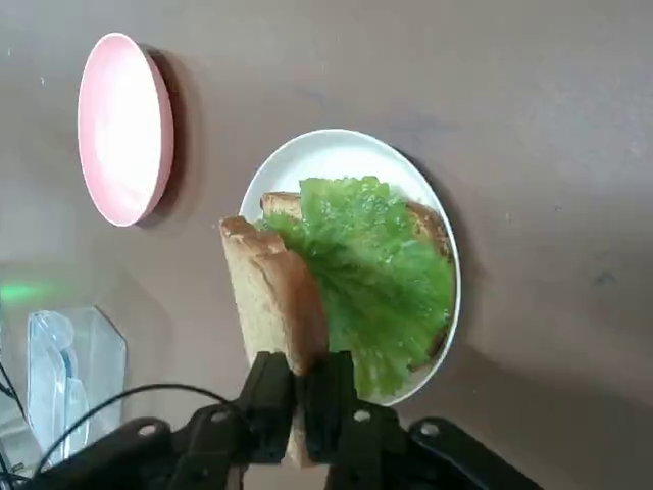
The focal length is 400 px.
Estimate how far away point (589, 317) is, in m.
0.19
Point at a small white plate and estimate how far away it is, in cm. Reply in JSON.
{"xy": [307, 153], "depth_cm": 27.0}
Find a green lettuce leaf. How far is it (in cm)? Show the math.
Location: (372, 265)
Edge pixels: (318, 179), (423, 363)
Span in the image = √((423 - 318)² + (363 - 179)²) = 212 px
Physical span ≈ 12.2 cm
Distance from the camera = focal length · physical span / span in the image = 400 · 12.2 / 212 = 23.0 cm
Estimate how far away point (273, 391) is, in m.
0.12
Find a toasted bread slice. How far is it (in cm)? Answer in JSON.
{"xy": [427, 218], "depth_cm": 21.4}
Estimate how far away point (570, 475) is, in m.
0.20
